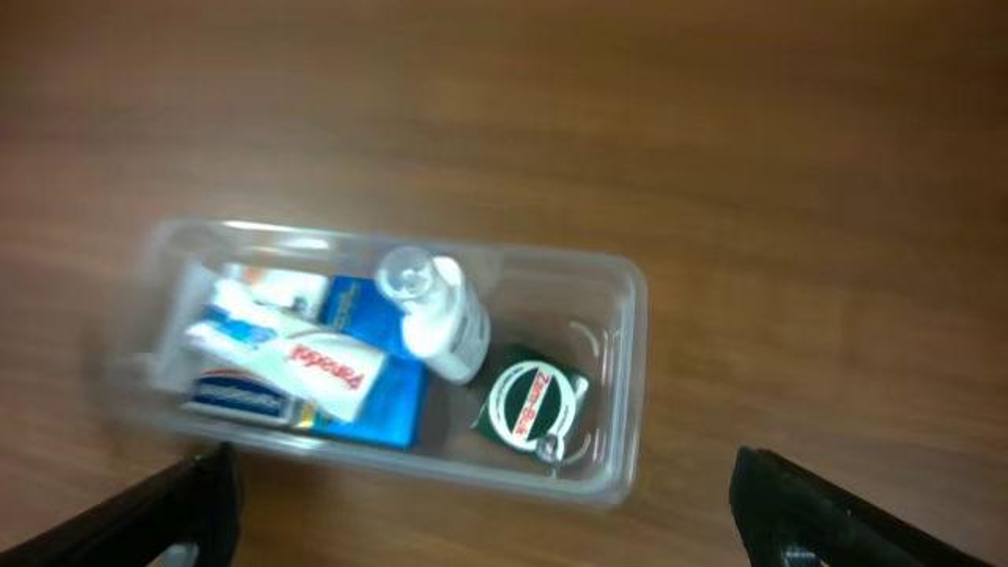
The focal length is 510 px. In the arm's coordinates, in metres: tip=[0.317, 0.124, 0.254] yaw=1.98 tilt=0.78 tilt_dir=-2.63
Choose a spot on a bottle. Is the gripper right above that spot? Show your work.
Bottle: pixel (421, 281)
Where the gripper would land: (540, 467)
Offset right in the image ≈ -0.052 m
Offset up in the image ≈ 0.086 m
Image right, in the arm's axes = (cos(yaw), sin(yaw)) = (cos(1.98), sin(1.98)) = (-0.398, 0.917)
Image up, in the arm's axes = (-sin(yaw), cos(yaw)) = (-0.917, -0.398)
Move = offset right * image right + offset up * image up = -0.052 * (-0.398, 0.917) + 0.086 * (-0.917, -0.398) = (-0.058, -0.082) m
New position = tip + move = (0.317, 0.124) + (-0.058, -0.082) = (0.259, 0.042) m
Length of the move = sqrt((-0.058)^2 + (-0.082)^2) = 0.100 m
Lined up (within 0.02 m)? 0.100 >= 0.02, so no
